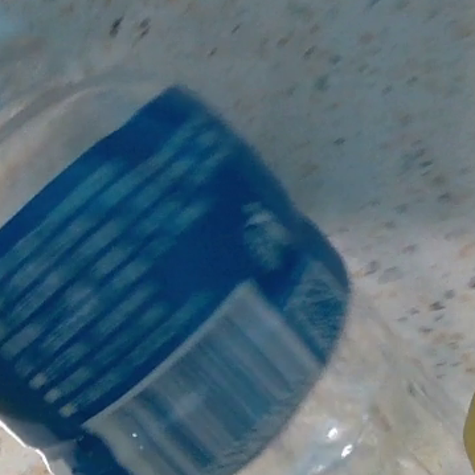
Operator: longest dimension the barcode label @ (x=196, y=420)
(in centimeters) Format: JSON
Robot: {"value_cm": 2.9}
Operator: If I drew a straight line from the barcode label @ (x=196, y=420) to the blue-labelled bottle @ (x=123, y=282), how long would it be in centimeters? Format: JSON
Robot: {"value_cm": 2.1}
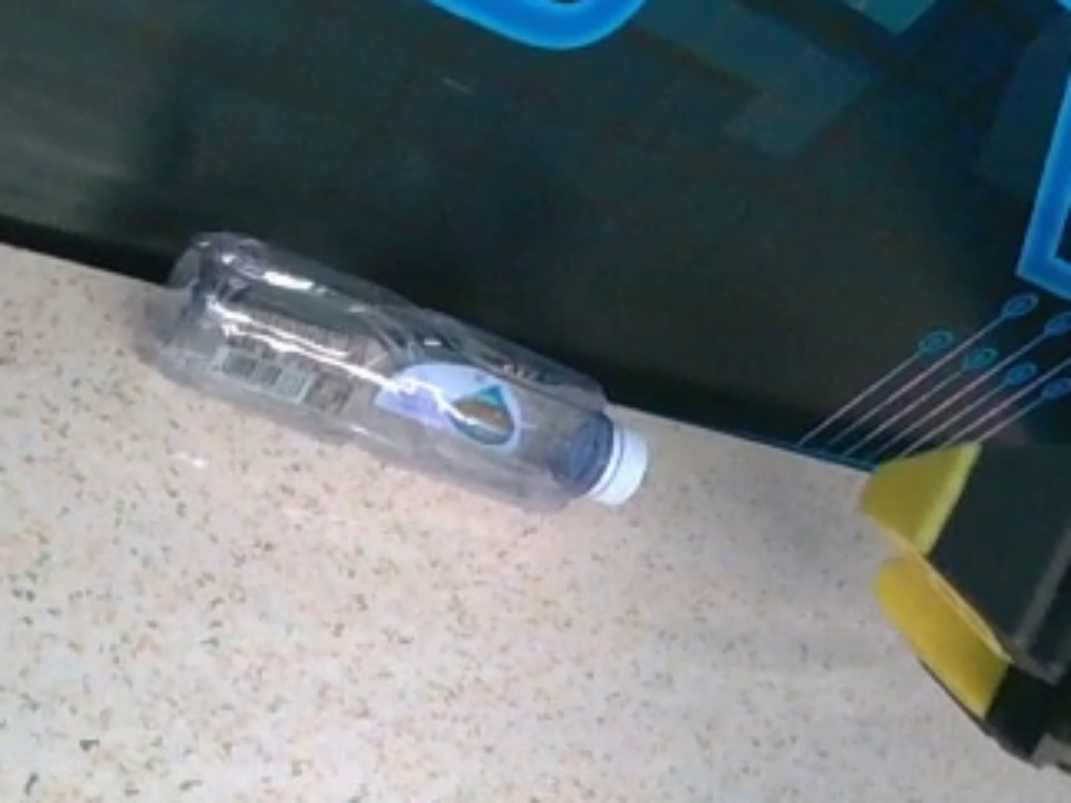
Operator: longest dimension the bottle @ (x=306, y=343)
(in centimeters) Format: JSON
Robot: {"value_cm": 18.3}
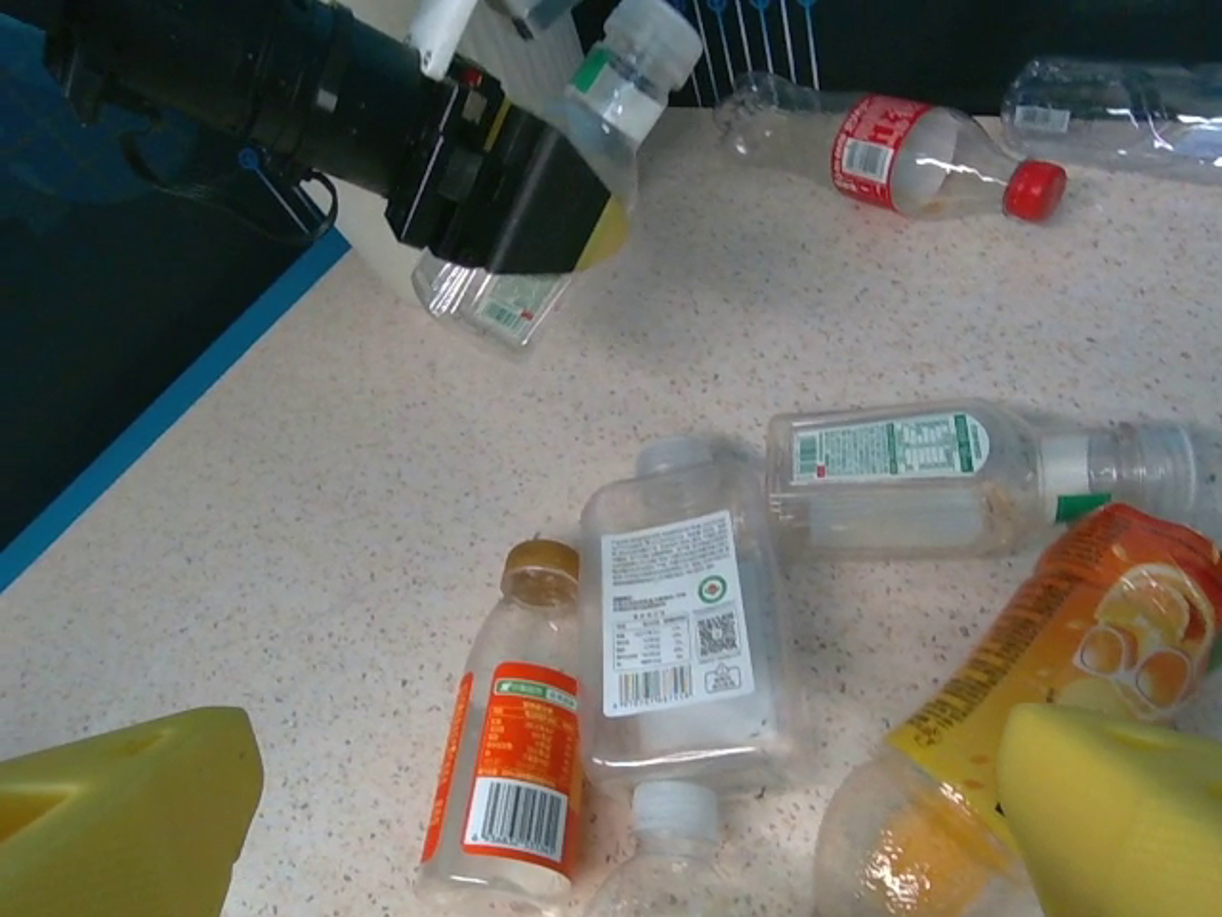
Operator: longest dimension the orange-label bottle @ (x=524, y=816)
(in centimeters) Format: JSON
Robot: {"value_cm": 7.2}
